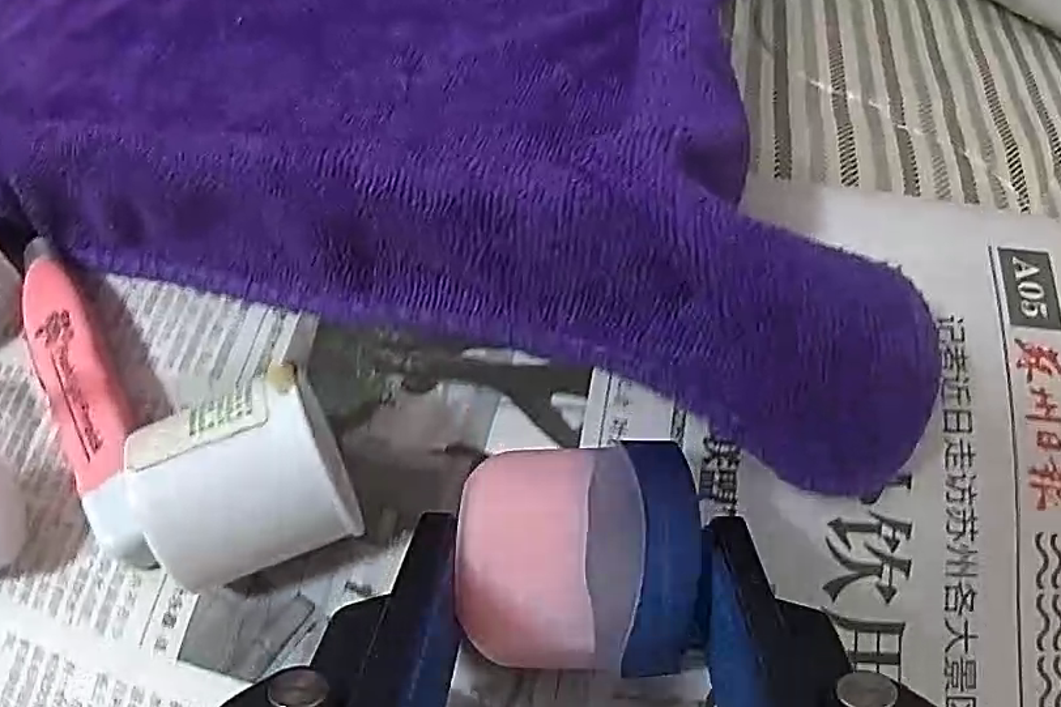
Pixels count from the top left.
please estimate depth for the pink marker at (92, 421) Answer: 0.129m
